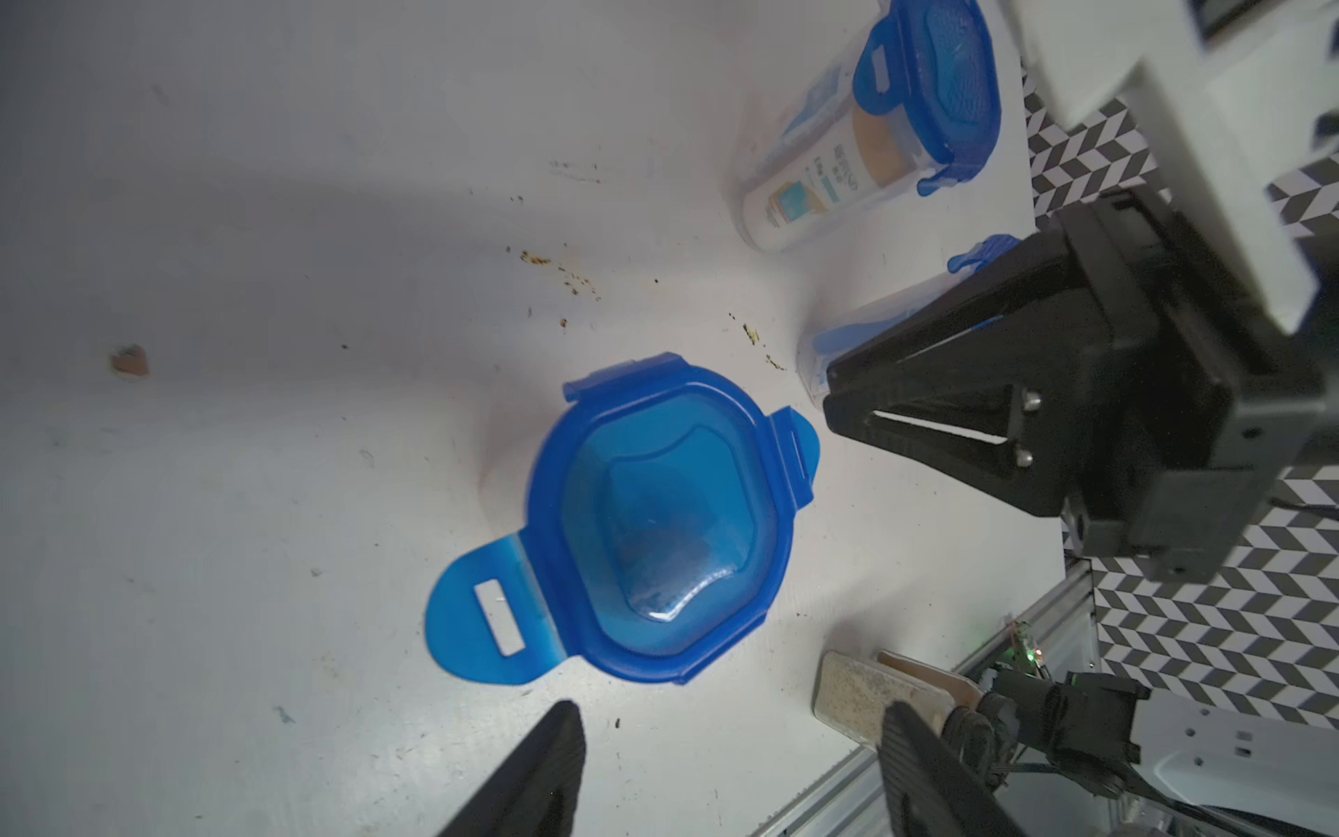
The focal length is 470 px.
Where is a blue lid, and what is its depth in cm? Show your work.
Pixel: (639, 570)
Opposite edges: (530, 482), (754, 627)
Size in the image = sqrt((754 - 530)**2 + (627 - 482)**2) = 267 px
Physical size ~ 8.4 cm
Distance = focal length * physical size / size in the image = 470 * 8.4 / 267 = 14.8 cm
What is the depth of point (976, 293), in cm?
15.3
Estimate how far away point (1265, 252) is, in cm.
9.5
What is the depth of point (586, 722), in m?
0.268
